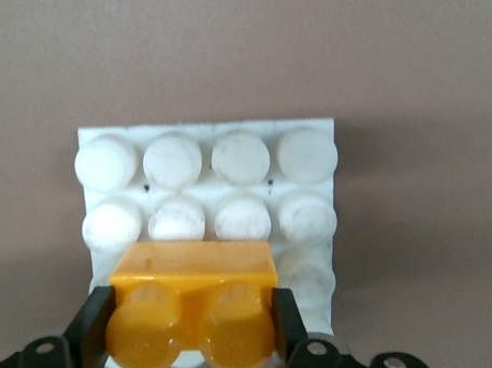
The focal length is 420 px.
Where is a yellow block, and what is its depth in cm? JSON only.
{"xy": [186, 295], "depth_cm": 15.3}
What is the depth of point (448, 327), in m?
0.236
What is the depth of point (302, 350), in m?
0.112
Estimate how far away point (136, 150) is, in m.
0.204
